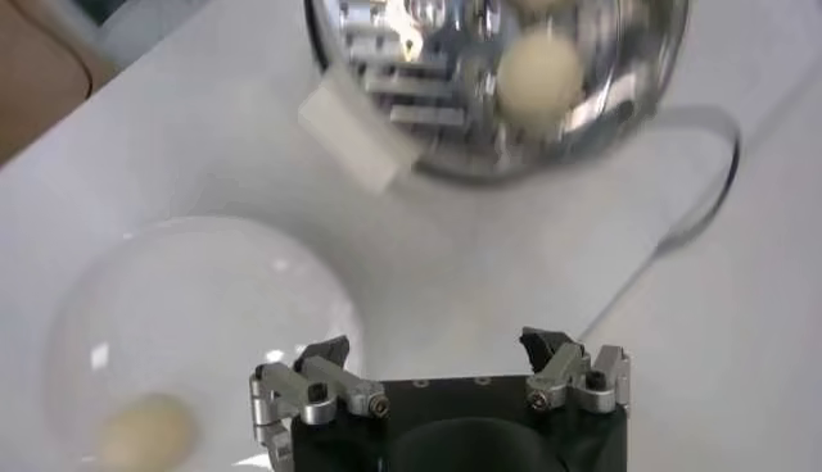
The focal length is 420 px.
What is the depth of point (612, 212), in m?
0.58
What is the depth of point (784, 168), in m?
0.64
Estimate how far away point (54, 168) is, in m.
0.41
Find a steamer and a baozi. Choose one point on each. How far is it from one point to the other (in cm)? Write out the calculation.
Steamer: at (387, 64), depth ~ 34.6 cm
Baozi: at (538, 75), depth ~ 35.6 cm
Offset across the image ~ 12.7 cm
Depth offset = 35.6 - 34.6 = 1.0 cm
Distance = sqrt(offset across the image**2 + depth offset**2) = sqrt(12.7**2 + 1.0**2) = 12.7 cm
